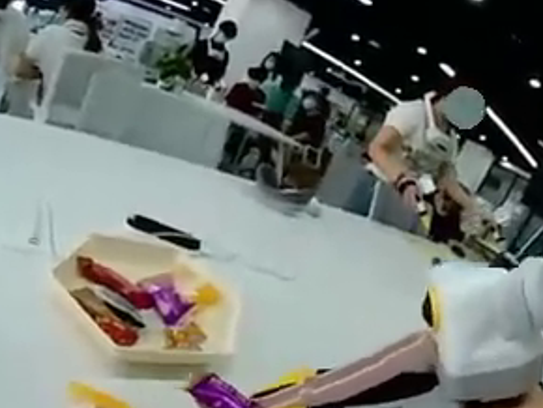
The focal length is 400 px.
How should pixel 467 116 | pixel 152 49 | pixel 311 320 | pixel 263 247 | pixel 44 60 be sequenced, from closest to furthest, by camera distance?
pixel 311 320
pixel 263 247
pixel 467 116
pixel 44 60
pixel 152 49

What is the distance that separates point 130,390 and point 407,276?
0.893 meters

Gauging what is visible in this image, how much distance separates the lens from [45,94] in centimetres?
168.3

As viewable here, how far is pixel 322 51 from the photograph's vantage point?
546.3 centimetres

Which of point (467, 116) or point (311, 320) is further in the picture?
point (467, 116)

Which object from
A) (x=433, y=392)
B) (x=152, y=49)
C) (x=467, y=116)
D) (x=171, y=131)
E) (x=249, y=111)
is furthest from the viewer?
(x=152, y=49)

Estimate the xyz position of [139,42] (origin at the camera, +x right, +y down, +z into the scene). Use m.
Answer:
(-1.969, -2.517, 5.478)

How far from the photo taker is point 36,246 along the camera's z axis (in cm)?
41.9

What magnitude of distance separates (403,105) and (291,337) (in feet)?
4.448

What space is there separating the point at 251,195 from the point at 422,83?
492.0 cm

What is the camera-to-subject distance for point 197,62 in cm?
388.0

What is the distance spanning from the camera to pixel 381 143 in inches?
62.46

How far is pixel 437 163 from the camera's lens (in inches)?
61.51

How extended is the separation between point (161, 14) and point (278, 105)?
2.872 metres

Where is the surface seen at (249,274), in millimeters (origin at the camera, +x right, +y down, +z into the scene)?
(-34, 110, 618)

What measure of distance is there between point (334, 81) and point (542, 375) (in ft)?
18.460

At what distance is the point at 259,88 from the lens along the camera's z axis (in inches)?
168.40

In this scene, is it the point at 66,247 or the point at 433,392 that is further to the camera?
the point at 66,247

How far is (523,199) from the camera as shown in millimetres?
1957

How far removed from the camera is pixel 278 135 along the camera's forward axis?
360.6 centimetres

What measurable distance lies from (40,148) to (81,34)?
1423 mm

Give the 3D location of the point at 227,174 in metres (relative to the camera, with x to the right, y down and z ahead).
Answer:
(-0.131, -0.087, 1.180)

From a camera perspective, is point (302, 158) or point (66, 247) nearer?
point (66, 247)
